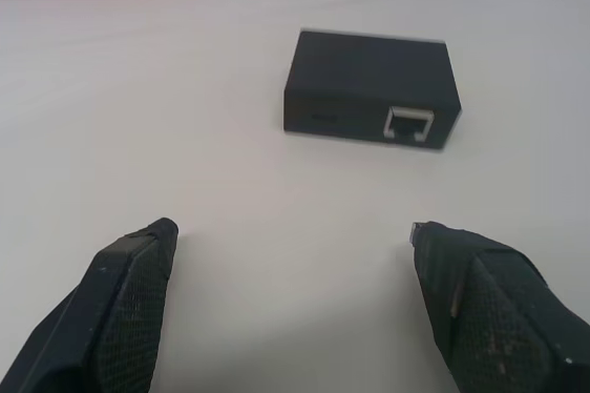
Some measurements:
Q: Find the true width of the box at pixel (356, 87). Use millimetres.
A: about 55 millimetres
